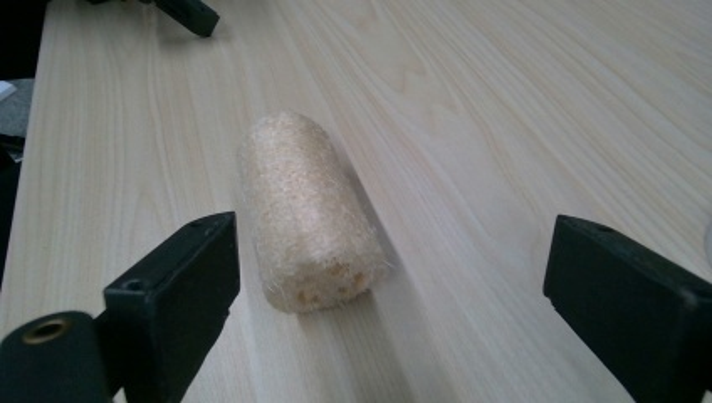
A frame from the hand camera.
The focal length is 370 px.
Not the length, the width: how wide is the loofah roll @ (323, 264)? roughly 0.042 m
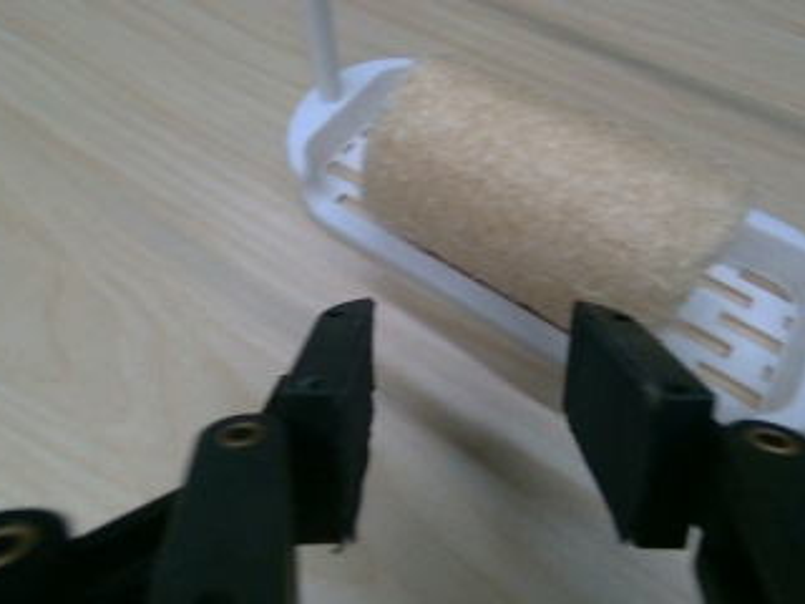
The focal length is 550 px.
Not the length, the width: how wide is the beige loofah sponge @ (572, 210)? roughly 0.044 m
